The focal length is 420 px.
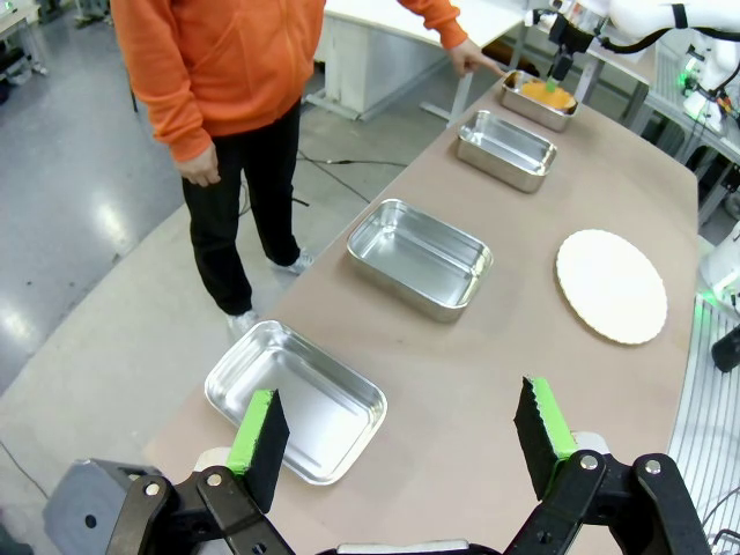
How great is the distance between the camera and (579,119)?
0.906 metres

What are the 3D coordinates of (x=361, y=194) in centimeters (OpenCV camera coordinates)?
(-4.0, -41.3, 191.9)

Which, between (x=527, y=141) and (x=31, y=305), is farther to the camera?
(x=31, y=305)

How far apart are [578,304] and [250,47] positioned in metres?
0.687

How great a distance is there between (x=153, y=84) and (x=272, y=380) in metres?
0.494

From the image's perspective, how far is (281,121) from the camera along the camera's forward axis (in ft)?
3.288

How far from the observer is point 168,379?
1.380 m

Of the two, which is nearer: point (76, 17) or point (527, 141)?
point (527, 141)

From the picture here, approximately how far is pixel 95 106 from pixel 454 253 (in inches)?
112.88

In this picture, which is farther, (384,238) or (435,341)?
(384,238)

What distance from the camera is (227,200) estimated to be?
0.989 meters

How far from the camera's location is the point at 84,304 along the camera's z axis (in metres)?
1.500

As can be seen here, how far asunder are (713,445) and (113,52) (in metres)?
4.282

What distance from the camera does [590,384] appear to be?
1.717 feet

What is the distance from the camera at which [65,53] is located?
9.236 ft

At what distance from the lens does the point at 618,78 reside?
2.673 m

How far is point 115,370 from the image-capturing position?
53.98 inches

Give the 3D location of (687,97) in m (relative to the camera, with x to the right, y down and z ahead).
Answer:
(1.458, -0.855, 1.387)

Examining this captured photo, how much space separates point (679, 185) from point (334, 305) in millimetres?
892

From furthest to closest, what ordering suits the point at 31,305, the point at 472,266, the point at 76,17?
the point at 76,17, the point at 31,305, the point at 472,266

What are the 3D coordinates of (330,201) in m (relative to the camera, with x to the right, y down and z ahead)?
(-0.181, -0.374, 1.883)

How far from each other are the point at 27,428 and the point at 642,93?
3.049 meters

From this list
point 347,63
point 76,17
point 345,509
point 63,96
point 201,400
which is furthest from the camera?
point 76,17
